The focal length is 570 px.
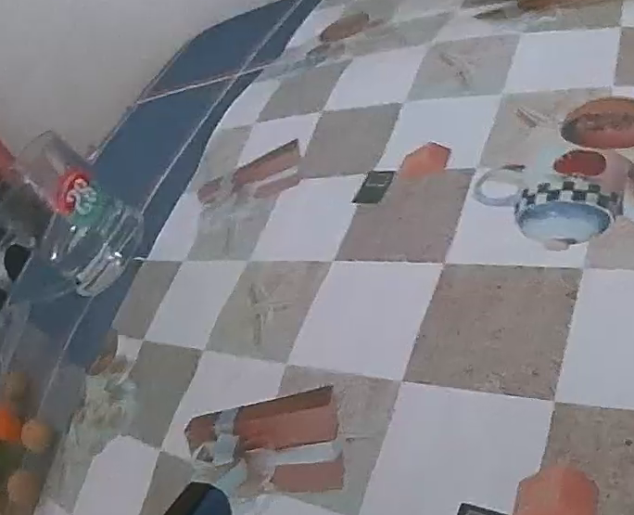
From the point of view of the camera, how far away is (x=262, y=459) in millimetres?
255

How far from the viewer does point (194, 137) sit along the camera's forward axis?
1.704 feet

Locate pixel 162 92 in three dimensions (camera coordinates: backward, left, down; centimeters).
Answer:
(-67.1, 19.7, -20.3)

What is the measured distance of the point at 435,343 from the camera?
0.790 ft

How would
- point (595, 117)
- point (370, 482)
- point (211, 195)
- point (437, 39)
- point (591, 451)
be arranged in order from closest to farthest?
point (591, 451) < point (370, 482) < point (595, 117) < point (437, 39) < point (211, 195)

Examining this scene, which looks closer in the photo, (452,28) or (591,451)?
(591,451)

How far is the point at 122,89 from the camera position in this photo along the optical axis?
95.2 centimetres

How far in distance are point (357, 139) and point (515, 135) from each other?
0.109 m

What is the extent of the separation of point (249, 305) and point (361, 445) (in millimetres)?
123

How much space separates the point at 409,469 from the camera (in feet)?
0.695

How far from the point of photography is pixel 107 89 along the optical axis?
97.4cm

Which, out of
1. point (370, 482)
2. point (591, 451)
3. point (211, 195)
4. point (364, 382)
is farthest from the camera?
point (211, 195)

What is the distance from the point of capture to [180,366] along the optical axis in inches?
13.00

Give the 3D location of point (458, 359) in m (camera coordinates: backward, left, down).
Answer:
(-0.230, -0.058, 0.043)

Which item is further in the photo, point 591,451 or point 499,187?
point 499,187

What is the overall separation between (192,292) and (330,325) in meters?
0.123

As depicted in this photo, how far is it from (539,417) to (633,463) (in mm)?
41

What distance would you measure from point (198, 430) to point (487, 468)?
0.159 m

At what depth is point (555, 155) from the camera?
0.887ft

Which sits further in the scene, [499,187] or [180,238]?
[180,238]

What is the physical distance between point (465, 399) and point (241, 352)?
0.135 meters

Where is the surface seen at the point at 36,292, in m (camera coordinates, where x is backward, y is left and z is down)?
(-0.532, 0.289, 0.027)

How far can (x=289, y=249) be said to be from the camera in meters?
0.337
